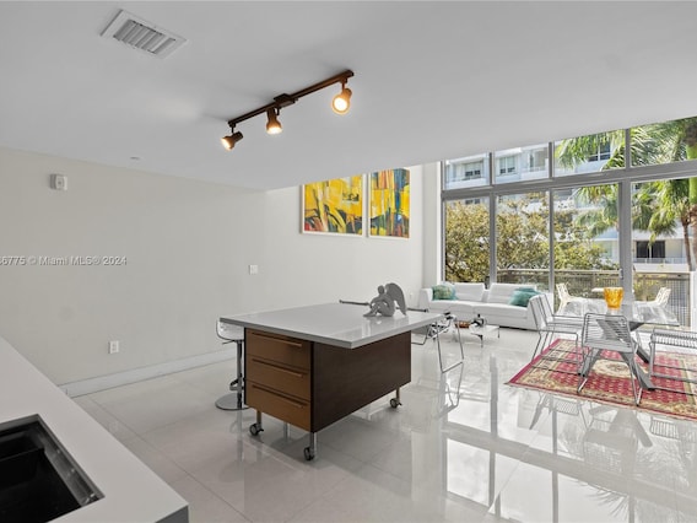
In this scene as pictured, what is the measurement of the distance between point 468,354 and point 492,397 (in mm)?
1558

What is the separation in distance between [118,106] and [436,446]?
9.89ft

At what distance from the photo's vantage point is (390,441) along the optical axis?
270cm

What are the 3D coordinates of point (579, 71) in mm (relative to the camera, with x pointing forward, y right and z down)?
(1933, 1191, -974)

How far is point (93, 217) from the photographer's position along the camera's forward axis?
3.75 metres

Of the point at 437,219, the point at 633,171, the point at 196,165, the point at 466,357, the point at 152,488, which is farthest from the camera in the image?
the point at 437,219

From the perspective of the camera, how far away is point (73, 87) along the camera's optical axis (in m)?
2.18

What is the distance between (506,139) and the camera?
3028 millimetres

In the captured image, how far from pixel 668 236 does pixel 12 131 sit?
26.2ft

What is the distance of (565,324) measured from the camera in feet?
14.3

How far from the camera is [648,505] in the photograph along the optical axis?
1.95 meters

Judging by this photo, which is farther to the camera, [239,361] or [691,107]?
[239,361]

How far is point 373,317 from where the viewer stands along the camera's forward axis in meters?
2.91

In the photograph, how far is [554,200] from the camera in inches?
271

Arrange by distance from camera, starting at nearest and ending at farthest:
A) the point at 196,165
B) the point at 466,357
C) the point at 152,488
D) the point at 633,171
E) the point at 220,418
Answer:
1. the point at 152,488
2. the point at 220,418
3. the point at 196,165
4. the point at 466,357
5. the point at 633,171

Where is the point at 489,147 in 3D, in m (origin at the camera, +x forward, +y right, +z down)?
(3.30, 1.23, -0.99)

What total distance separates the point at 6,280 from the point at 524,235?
7366 millimetres

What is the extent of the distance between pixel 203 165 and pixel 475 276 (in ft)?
19.1

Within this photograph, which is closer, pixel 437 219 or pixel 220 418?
pixel 220 418

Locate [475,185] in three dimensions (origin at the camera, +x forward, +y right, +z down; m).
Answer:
(7.83, 2.63, -1.55)

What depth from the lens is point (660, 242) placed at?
5822mm

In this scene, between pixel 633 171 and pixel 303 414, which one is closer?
pixel 303 414

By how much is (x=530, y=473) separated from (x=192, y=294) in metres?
3.76
